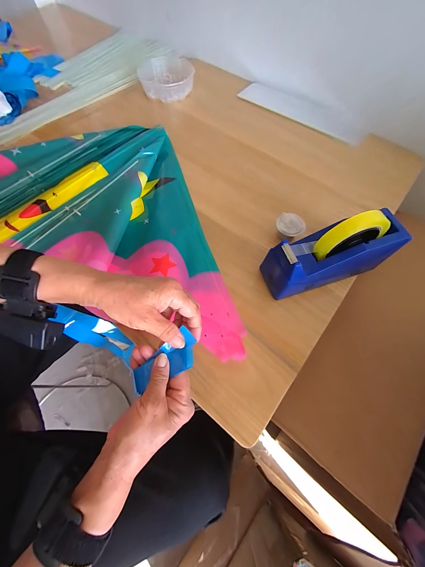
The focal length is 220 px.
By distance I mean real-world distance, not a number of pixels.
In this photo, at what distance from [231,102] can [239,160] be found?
0.779 feet

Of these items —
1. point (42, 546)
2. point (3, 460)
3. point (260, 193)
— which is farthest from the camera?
point (260, 193)

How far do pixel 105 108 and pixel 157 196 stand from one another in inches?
16.15

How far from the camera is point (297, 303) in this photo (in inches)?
14.73

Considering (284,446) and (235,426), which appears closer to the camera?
(235,426)

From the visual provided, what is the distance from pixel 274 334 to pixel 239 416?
0.423 feet

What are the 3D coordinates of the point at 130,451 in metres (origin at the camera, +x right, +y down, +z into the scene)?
(-0.076, 0.158, 0.205)

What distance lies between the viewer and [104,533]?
0.634 ft

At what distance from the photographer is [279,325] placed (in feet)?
1.183

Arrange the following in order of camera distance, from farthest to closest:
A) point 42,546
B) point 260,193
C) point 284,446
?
point 284,446, point 260,193, point 42,546

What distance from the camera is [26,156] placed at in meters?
0.490

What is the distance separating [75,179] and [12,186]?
122mm

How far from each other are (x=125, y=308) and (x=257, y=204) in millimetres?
366

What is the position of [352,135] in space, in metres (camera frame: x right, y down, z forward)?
(0.428, -0.453, 0.671)

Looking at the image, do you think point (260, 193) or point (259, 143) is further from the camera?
point (259, 143)

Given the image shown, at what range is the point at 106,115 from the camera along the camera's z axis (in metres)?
0.626

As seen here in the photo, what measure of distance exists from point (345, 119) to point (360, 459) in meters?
0.835

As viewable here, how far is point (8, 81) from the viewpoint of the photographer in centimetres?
64.6

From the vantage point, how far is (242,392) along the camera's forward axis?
1.037ft

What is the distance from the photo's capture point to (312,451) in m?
0.318

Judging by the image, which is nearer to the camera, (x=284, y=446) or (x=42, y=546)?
(x=42, y=546)

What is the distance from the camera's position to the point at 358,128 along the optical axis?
65.2 centimetres

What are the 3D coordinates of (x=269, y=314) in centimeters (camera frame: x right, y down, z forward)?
(9.7, 5.2, 37.0)
